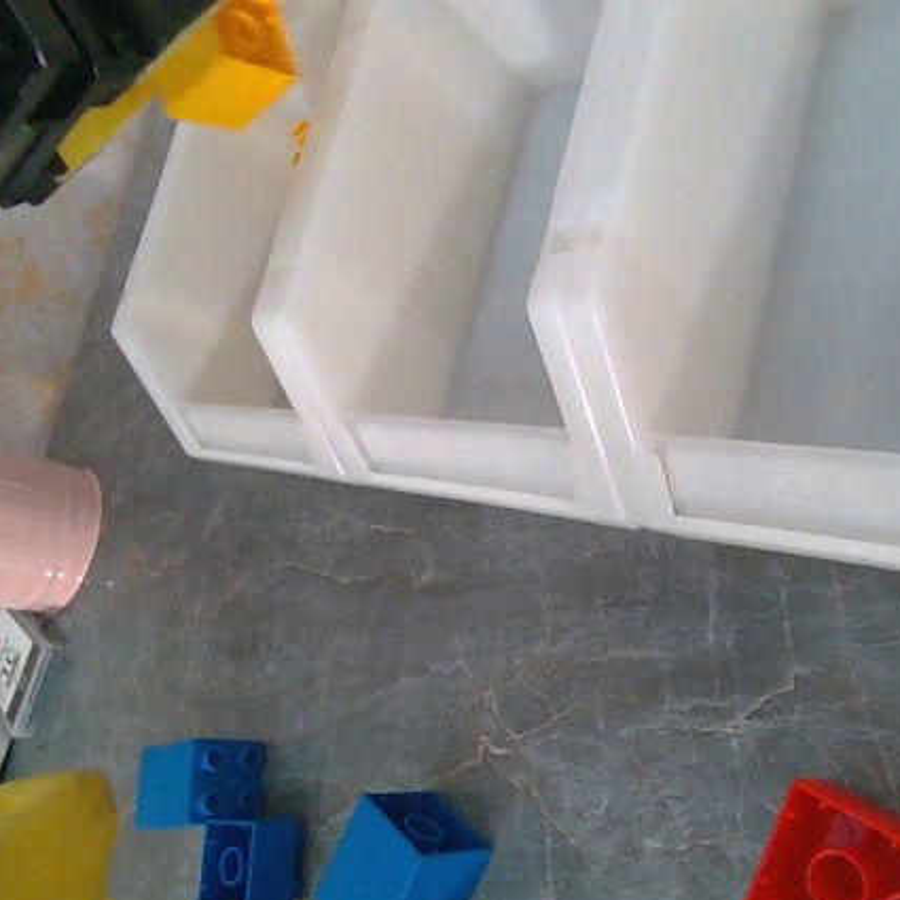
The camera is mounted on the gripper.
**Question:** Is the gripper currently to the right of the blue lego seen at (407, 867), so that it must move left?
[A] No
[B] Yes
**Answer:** B

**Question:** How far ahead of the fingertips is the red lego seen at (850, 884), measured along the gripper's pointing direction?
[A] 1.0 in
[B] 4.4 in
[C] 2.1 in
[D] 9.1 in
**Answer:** C

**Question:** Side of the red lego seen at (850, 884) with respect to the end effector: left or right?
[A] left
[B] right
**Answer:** B

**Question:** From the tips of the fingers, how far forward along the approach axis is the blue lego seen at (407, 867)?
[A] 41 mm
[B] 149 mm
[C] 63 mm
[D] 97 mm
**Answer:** D

